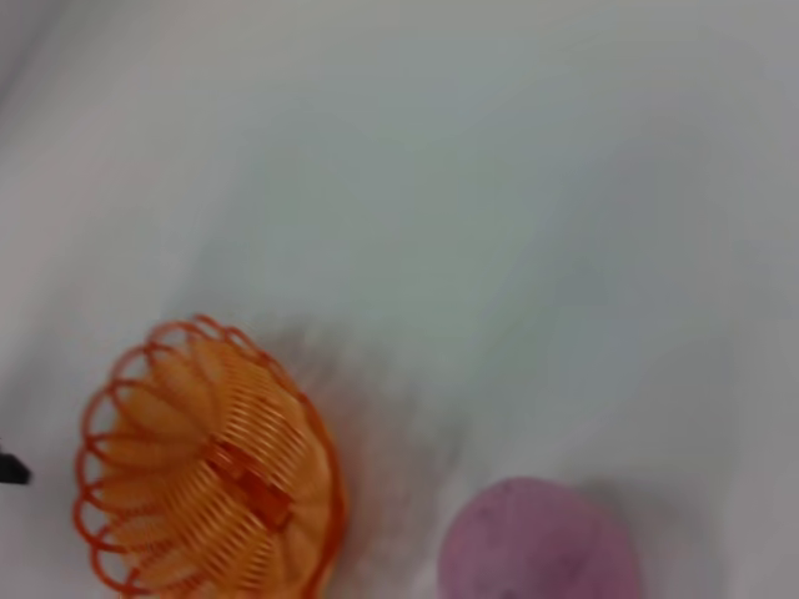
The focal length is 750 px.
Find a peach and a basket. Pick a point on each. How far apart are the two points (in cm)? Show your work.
Peach: at (538, 550), depth ~ 23.3 cm
Basket: at (205, 469), depth ~ 37.3 cm
Difference in the image plane ~ 14.0 cm
Depth difference = 37.3 - 23.3 = 14.0 cm
Distance = sqrt(difference in the image plane**2 + depth difference**2) = sqrt(14.0**2 + 14.0**2) = 19.8 cm
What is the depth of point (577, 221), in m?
0.33
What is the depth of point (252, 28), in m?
0.54
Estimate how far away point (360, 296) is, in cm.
37.9
